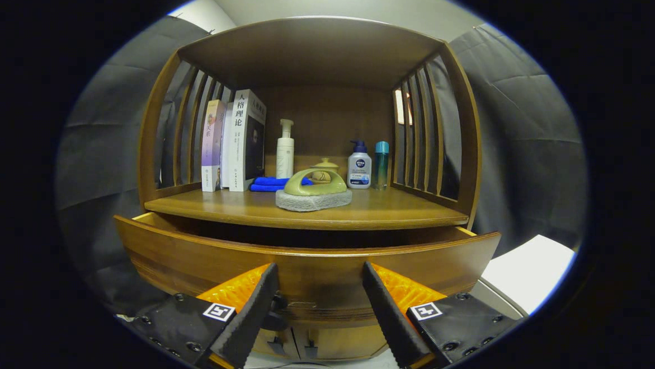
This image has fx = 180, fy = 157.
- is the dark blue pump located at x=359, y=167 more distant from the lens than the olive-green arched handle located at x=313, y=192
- yes
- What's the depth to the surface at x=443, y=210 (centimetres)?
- 25.3 cm
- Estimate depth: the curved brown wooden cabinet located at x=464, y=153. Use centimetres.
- 22.2 cm
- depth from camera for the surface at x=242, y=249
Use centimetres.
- 13.5 cm
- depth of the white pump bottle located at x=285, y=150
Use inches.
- 17.0 in
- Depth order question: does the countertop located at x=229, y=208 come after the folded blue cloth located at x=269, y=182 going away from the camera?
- no
